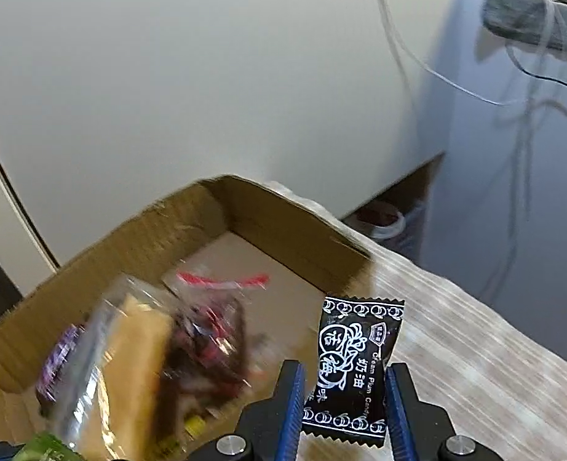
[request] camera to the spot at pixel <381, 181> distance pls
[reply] 57 centimeters
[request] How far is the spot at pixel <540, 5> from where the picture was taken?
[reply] 37 centimeters
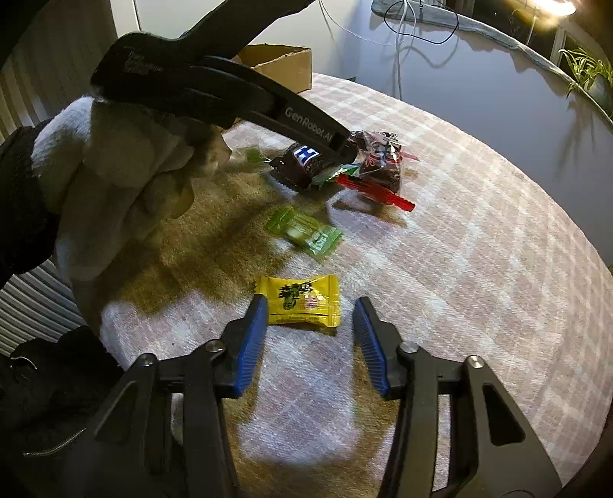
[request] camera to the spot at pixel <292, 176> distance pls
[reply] 17 centimeters
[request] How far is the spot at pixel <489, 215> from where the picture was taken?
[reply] 16 centimeters
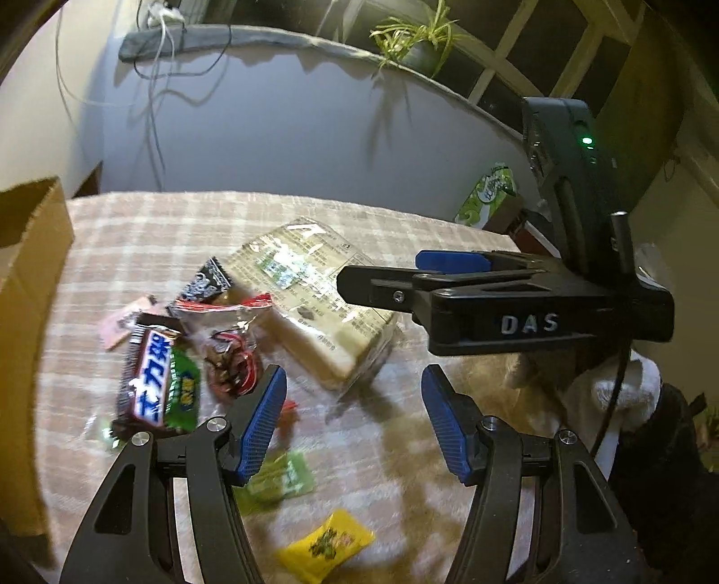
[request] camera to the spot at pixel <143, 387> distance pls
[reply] 10 centimeters
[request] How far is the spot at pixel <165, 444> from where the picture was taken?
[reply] 6 centimeters
